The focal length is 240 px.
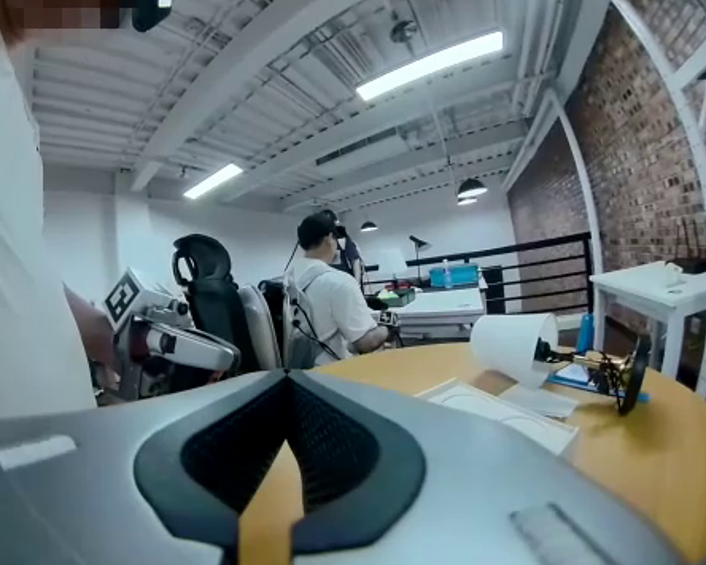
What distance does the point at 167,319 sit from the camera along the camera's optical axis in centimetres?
23.9

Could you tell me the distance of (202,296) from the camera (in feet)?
2.254

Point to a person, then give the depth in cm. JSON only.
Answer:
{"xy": [334, 303], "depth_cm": 94.3}

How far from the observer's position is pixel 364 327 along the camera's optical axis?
94.5cm

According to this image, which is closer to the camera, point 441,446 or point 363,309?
point 441,446

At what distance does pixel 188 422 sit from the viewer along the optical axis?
5.6 centimetres

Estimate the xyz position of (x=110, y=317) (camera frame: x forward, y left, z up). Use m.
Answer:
(0.192, 0.277, -0.050)

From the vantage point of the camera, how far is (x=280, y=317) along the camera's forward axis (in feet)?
3.251

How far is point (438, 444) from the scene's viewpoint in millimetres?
62

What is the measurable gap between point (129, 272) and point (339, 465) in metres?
0.306

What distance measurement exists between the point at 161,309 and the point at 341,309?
732mm

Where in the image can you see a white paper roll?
(514,347)

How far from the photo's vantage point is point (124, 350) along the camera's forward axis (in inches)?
7.32

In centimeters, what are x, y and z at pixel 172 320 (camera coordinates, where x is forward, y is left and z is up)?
(24.6, 22.2, -5.4)

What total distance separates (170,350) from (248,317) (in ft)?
2.071

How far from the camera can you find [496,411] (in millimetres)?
338

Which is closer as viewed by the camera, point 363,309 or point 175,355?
point 175,355

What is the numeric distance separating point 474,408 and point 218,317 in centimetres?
73.1
